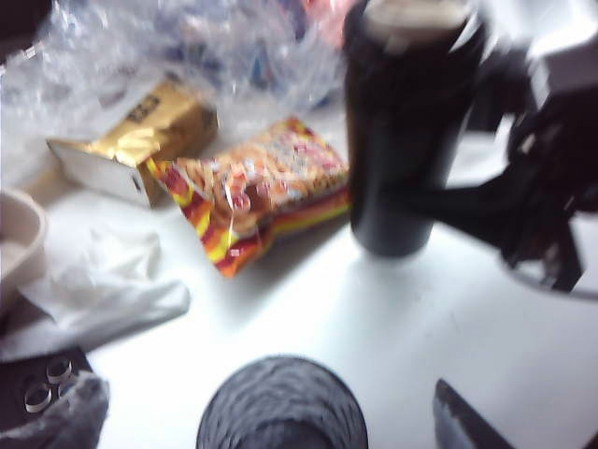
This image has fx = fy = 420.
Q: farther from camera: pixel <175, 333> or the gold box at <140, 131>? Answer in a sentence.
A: Comparing how far pixel <175, 333> and the gold box at <140, 131> are from the camera, the farther is the gold box at <140, 131>.
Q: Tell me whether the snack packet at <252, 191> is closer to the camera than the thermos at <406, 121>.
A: no
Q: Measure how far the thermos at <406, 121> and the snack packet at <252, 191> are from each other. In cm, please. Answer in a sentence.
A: The 3D distance between the thermos at <406, 121> and the snack packet at <252, 191> comes to 15.9 cm.
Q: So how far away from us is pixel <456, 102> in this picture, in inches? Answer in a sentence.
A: Measured from the camera, pixel <456, 102> is 7.9 in away.
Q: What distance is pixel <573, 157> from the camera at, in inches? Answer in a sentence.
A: From where the picture was taken, pixel <573, 157> is about 8.0 in away.
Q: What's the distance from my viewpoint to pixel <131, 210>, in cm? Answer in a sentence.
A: The estimated depth of pixel <131, 210> from the camera is 40.8 cm.
